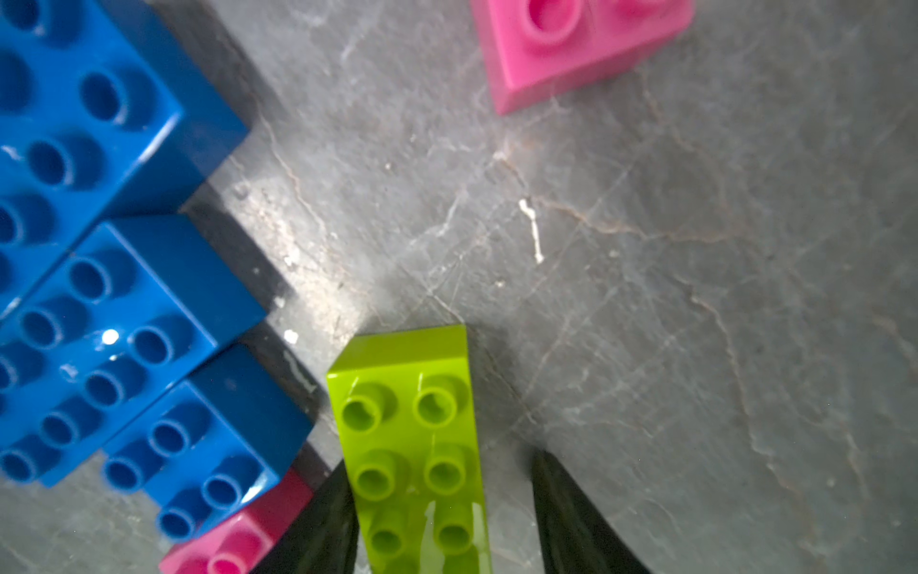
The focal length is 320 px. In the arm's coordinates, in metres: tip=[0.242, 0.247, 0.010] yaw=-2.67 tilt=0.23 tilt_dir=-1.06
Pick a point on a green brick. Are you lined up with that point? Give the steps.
Green brick: pixel (399, 389)
Where the gripper would land: (453, 470)
Offset right in the image ≈ -0.012 m
Offset up in the image ≈ 0.034 m
Image right, in the arm's axes = (cos(yaw), sin(yaw)) = (cos(-2.67), sin(-2.67)) = (-0.891, -0.454)
Image up, in the arm's axes = (-sin(yaw), cos(yaw)) = (0.454, -0.891)
Move = offset right × image right + offset up × image up = -0.012 × (-0.891, -0.454) + 0.034 × (0.454, -0.891) = (0.026, -0.025) m
Target = tip + move = (0.242, 0.247) + (0.026, -0.025) = (0.268, 0.222) m
Length of the move = √(0.026² + (-0.025)²) = 0.036 m
Lined up (within 0.02 m)? 0.036 ≥ 0.02, so no
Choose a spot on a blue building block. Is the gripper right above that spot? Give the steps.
Blue building block: pixel (141, 305)
Where the gripper would land: (453, 470)
Offset right in the image ≈ -0.066 m
Offset up in the image ≈ 0.051 m
Image right, in the arm's axes = (cos(yaw), sin(yaw)) = (cos(-2.67), sin(-2.67)) = (-0.891, -0.454)
Image up, in the arm's axes = (-sin(yaw), cos(yaw)) = (0.454, -0.891)
Move = offset right × image right + offset up × image up = -0.066 × (-0.891, -0.454) + 0.051 × (0.454, -0.891) = (0.082, -0.015) m
Target = tip + move = (0.242, 0.247) + (0.082, -0.015) = (0.324, 0.232) m
Length of the move = √(0.082² + (-0.015)²) = 0.083 m
Lined up (within 0.02 m)? 0.083 ≥ 0.02, so no
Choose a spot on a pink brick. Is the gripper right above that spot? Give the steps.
Pink brick: pixel (552, 44)
Where the gripper would land: (453, 470)
Offset right in the image ≈ 0.016 m
Offset up in the image ≈ 0.094 m
Image right, in the arm's axes = (cos(yaw), sin(yaw)) = (cos(-2.67), sin(-2.67)) = (-0.891, -0.454)
Image up, in the arm's axes = (-sin(yaw), cos(yaw)) = (0.454, -0.891)
Move = offset right × image right + offset up × image up = 0.016 × (-0.891, -0.454) + 0.094 × (0.454, -0.891) = (0.028, -0.091) m
Target = tip + move = (0.242, 0.247) + (0.028, -0.091) = (0.270, 0.156) m
Length of the move = √(0.028² + (-0.091)²) = 0.095 m
Lined up (within 0.02 m)? 0.095 ≥ 0.02, so no
